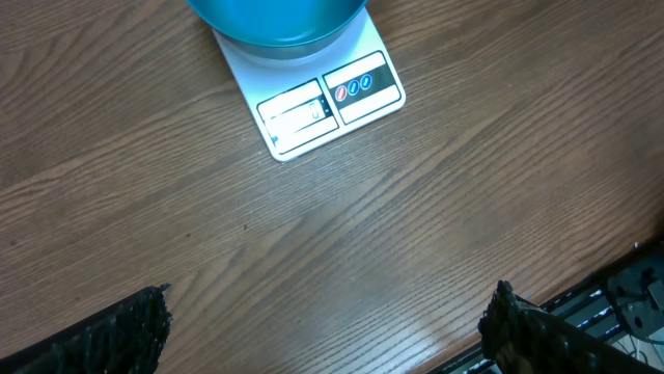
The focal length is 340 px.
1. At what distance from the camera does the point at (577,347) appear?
6.4 cm
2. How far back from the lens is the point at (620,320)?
34.2 cm
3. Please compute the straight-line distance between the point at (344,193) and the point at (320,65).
13.2 cm
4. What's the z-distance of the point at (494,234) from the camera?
36.2 cm
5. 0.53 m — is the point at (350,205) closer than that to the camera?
yes
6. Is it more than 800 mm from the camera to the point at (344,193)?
no
